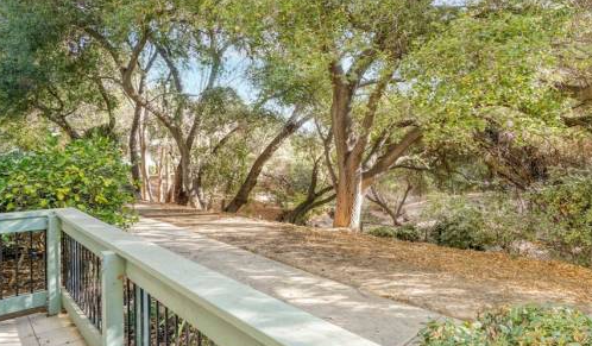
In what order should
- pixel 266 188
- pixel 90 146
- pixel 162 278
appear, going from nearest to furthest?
1. pixel 162 278
2. pixel 90 146
3. pixel 266 188

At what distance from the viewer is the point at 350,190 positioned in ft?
32.4

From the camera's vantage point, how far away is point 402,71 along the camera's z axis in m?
6.46

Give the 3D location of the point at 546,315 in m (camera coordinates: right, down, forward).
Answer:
(1.17, 0.67, 1.95)

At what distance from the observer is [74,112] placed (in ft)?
49.9

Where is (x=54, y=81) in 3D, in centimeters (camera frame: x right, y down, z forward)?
(-633, -240, 1118)

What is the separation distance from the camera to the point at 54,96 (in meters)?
13.3

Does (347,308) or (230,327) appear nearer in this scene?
(230,327)

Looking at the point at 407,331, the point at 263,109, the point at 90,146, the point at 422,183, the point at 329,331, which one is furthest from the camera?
the point at 422,183

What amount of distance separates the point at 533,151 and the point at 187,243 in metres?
7.31

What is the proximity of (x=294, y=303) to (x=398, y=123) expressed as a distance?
5.67 meters

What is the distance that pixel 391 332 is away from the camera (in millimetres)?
3529

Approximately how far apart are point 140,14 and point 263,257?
5551 mm

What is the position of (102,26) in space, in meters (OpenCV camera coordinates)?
(-4.74, -3.59, 10.41)

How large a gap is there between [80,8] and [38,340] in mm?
8853

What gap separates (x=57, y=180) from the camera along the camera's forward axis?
4.23 m

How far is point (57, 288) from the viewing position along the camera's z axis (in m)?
3.57

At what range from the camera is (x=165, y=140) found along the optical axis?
1636 centimetres

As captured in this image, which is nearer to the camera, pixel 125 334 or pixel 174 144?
pixel 125 334

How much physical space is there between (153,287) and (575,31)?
21.8ft

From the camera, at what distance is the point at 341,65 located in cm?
884

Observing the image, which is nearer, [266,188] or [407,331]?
[407,331]

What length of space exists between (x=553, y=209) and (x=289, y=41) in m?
5.08
